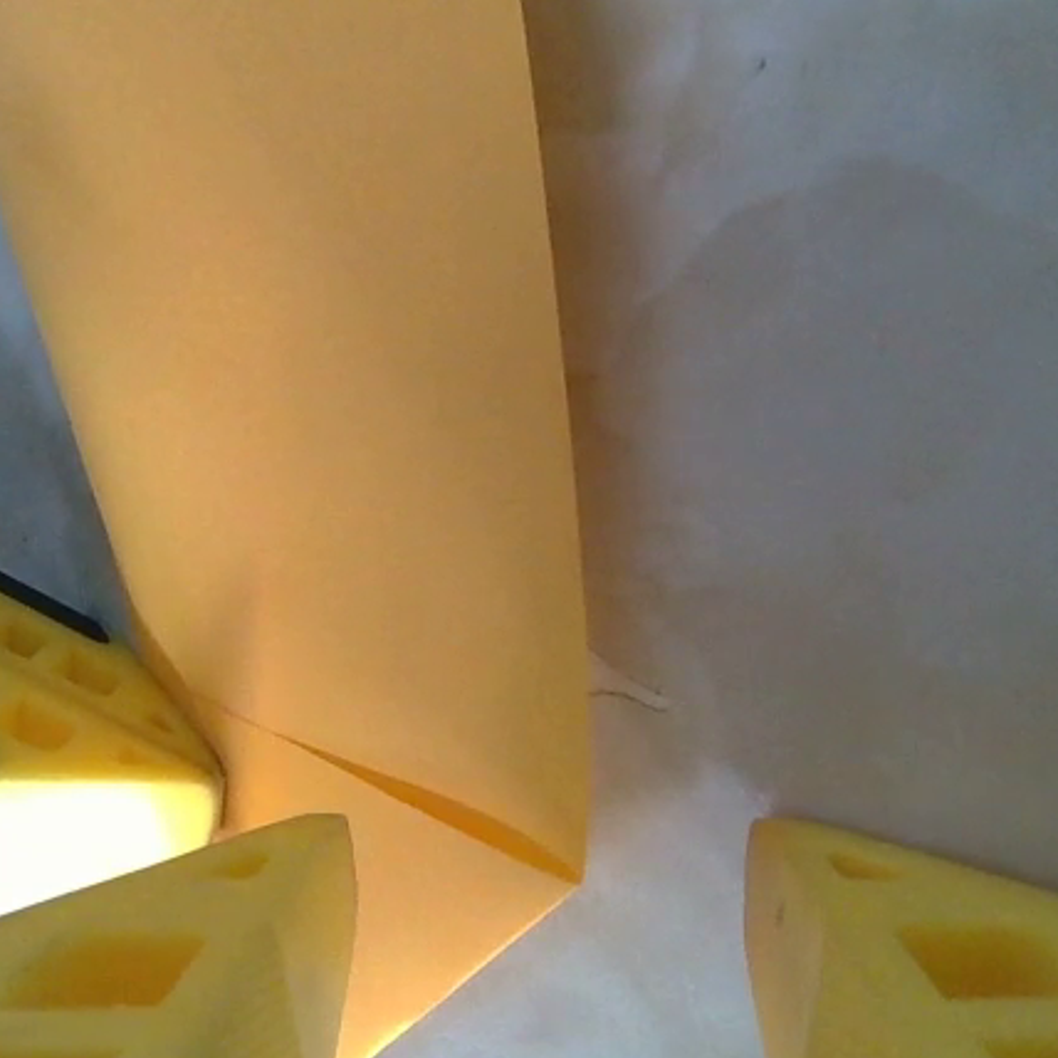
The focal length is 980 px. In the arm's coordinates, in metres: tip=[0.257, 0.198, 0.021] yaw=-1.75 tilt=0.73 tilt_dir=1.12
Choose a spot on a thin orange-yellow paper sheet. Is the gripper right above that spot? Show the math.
Thin orange-yellow paper sheet: at (253, 117)
Spot straight below the gripper: (626, 810)
Offset right in the image: about -0.046 m
Offset up in the image: about 0.070 m
Image right, in the arm's axes = (cos(yaw), sin(yaw)) = (cos(-1.75), sin(-1.75)) = (-0.178, -0.984)
Image up, in the arm's axes = (-sin(yaw), cos(yaw)) = (0.984, -0.178)
Move = offset right * image right + offset up * image up = -0.046 * (-0.178, -0.984) + 0.070 * (0.984, -0.178) = (0.077, 0.033) m
Target = tip + move = (0.257, 0.198) + (0.077, 0.033) = (0.334, 0.231) m
Length of the move = sqrt(0.077^2 + 0.033^2) = 0.084 m
Lined up (within 0.02 m)? 0.084 >= 0.02, so no
